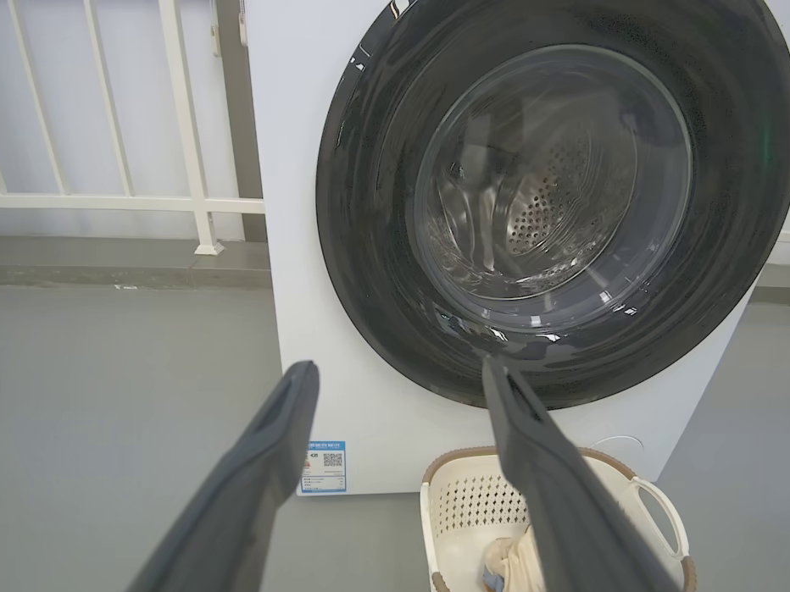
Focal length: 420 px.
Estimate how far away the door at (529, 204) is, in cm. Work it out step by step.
Actual size ≈ 45.7 cm
Edge pixels: (316, 204), (789, 204)
Size in pixels = 789 − 316 = 473 px
Distance = focal length × actual size / size in pixels = 420 × 45.7 / 473 = 40.6 cm
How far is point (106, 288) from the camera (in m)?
1.131
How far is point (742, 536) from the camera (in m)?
0.588
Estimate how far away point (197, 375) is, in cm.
82.8
